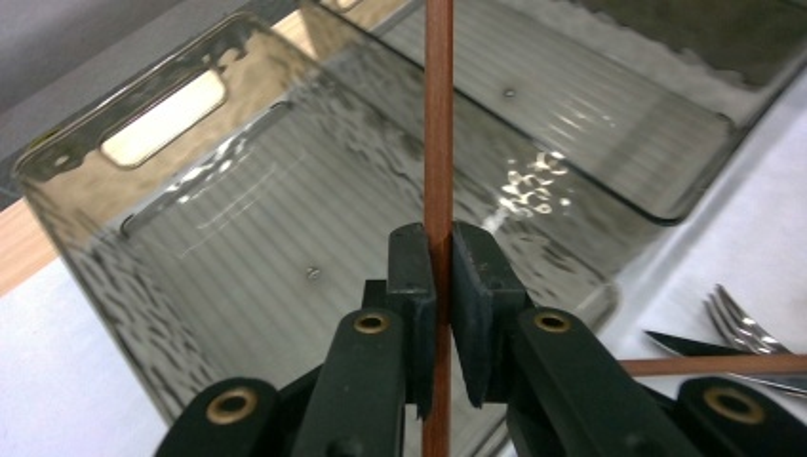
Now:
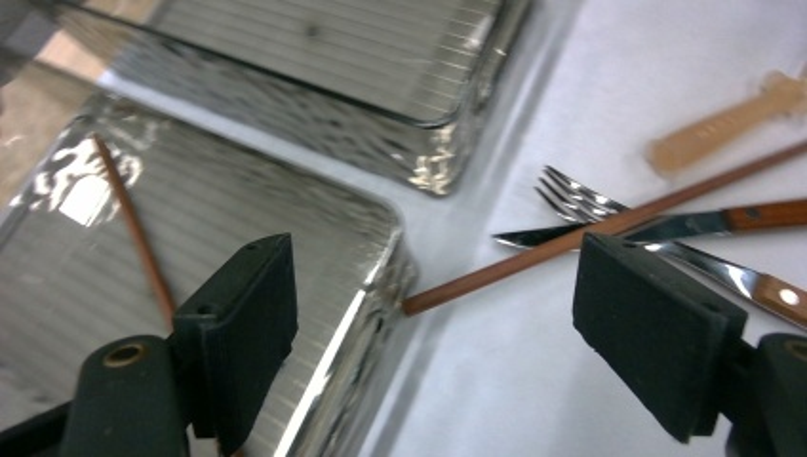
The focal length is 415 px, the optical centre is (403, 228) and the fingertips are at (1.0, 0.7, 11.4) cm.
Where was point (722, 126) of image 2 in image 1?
out of view
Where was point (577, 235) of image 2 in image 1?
[736, 362]
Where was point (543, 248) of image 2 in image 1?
[699, 361]
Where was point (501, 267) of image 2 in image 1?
[654, 364]
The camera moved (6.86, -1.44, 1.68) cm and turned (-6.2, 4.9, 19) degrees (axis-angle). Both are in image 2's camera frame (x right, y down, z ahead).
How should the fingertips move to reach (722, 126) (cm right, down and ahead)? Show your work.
In image 1: out of view, so can't triangulate
Depth by eye ≈ 20.3 cm
Right of the camera ≈ 15.8 cm
Down from the camera ≈ -5.1 cm
From the fingertips = (right, down, depth) − fingertips = (15.8, -5.1, 20.3) − (1.0, 0.7, 11.4) = (14.8, -5.8, 8.9) cm
Between the fingers? no
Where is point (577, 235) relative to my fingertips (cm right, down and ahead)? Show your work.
In image 1: (736, 362)
Lens distortion: small
Without the rotation = (736, 362) rotated by (6.2, -4.9, -19) degrees = (694, 208)
Disparity in x = 694 − 577 = 117 px
Pixels from centre = 694 − 403 = 291 px
Depth = (focal length × move right − pixels from centre × move ahead) ÷ disparity = (415 × 6.86 − 291 × 1.68) ÷ 117 = (2846.9 − 488.88) ÷ 117 = 2358.02 ÷ 117 = 20.2 cm
Right of the camera = (x − centre x) × depth ÷ focal length = (577 − 403) × 20.2 ÷ 415 = 8.5 cm
Down from the camera = (y − centre y) × depth ÷ focal length = (235 − 228) × 20.2 ÷ 415 = 0.3 cm
From the fingertips = (right, down, depth) − fingertips = (8.5, 0.3, 20.2) − (1.0, 0.7, 11.4) = (7.5, -0.4, 8.8) cm
Between the fingers? no
